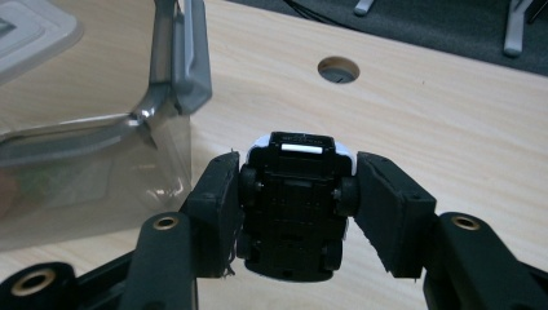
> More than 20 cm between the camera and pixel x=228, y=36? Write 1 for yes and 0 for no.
1
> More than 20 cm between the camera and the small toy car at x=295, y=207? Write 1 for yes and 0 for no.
0
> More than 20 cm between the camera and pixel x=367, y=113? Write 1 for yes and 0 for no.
1
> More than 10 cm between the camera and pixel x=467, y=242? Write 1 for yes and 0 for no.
0
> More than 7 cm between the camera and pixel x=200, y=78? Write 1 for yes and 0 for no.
1
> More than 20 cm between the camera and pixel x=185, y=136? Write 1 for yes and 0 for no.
1
